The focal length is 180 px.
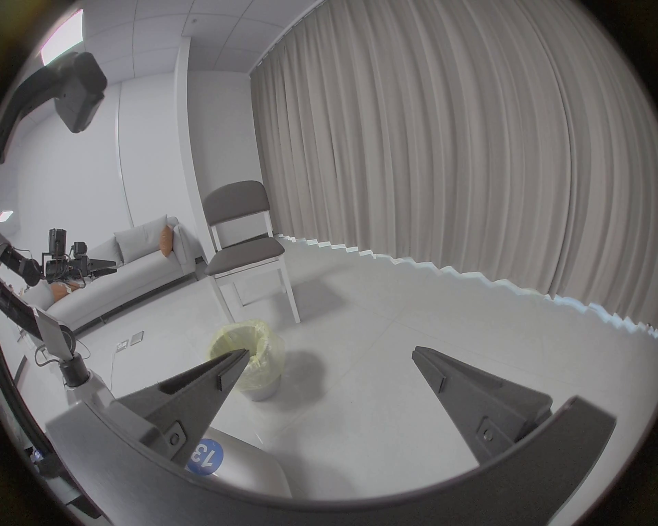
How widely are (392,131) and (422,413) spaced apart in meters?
1.644

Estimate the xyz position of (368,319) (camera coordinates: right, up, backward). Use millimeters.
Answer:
(219, -305, -923)

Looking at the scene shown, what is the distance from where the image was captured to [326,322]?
0.950 m

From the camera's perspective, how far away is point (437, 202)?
108.9 centimetres

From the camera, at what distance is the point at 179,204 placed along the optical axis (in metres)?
1.852

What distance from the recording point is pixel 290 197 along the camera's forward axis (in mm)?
2269

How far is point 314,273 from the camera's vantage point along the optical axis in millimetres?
1531

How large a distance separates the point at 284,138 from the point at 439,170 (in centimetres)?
189.9

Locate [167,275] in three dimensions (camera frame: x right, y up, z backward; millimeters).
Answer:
(-1653, -130, -1435)

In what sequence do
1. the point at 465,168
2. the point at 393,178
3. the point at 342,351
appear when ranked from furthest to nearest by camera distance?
the point at 393,178 → the point at 465,168 → the point at 342,351

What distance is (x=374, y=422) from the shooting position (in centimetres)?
45.1

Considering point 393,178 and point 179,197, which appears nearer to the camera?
point 393,178

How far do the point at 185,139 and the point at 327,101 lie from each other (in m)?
1.491

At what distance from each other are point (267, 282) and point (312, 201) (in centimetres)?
109.0

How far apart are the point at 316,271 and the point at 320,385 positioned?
104.1 cm

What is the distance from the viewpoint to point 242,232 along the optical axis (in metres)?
2.689

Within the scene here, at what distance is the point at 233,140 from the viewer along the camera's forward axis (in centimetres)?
219.2

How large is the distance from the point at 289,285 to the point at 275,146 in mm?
2208

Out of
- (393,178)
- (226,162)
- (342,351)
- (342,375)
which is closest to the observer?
(342,375)

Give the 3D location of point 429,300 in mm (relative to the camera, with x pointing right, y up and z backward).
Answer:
(608, -226, -971)

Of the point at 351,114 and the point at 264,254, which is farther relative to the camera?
the point at 351,114

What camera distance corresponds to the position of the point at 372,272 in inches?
55.17

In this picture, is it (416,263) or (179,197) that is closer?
(416,263)
